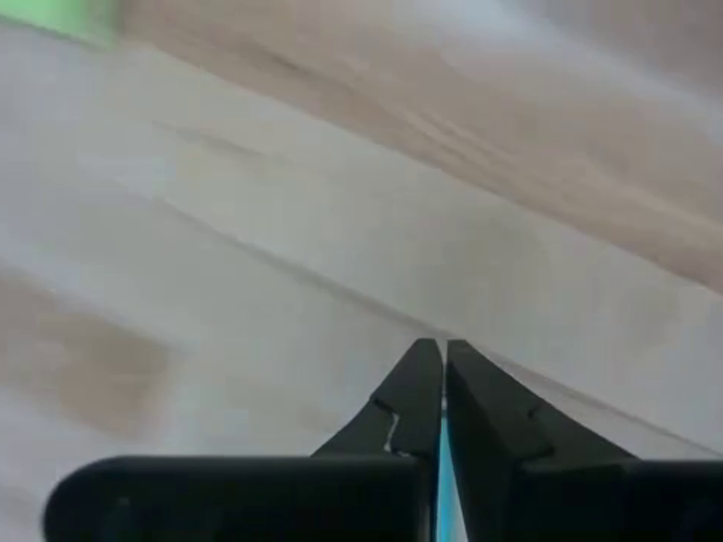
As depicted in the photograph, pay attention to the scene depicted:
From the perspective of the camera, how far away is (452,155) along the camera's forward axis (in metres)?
0.135

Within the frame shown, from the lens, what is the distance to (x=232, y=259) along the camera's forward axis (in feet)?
0.507

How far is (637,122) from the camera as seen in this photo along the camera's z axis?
12.4cm

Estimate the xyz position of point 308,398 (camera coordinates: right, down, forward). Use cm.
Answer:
(-1.7, 4.2, 16.1)

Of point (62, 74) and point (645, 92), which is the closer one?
point (645, 92)

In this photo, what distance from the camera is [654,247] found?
13.0 cm

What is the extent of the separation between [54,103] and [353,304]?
0.109 m

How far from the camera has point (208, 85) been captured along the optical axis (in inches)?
5.64

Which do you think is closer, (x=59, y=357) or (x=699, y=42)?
(x=699, y=42)

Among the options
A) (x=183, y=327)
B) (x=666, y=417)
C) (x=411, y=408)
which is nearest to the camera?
(x=411, y=408)

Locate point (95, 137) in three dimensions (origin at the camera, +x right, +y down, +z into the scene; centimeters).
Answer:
(-8.1, -4.1, 15.4)

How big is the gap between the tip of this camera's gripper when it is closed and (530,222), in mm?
52

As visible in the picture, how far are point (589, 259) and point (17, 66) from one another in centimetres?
17.9

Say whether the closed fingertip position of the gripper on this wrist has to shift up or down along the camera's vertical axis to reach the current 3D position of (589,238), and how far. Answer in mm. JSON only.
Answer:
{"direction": "up", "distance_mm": 29}

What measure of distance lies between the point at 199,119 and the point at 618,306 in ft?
0.437

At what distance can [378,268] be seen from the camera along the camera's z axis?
146mm

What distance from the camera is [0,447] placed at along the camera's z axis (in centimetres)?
19.1

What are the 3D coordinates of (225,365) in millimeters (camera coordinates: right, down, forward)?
(-45, 31, 164)

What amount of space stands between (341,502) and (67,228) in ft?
0.527

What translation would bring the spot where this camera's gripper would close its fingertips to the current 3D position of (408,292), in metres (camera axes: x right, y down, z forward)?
(-0.004, -0.013, 0.038)

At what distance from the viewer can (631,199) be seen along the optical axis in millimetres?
128

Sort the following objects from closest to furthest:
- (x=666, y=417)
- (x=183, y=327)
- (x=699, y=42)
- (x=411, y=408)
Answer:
(x=411, y=408) → (x=699, y=42) → (x=666, y=417) → (x=183, y=327)

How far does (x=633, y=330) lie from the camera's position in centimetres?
13.6

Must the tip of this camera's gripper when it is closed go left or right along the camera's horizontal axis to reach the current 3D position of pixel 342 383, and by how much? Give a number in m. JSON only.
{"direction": "left", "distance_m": 0.024}

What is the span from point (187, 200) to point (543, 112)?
0.107 metres

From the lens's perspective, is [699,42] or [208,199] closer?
[699,42]

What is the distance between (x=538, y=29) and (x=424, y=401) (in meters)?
0.103
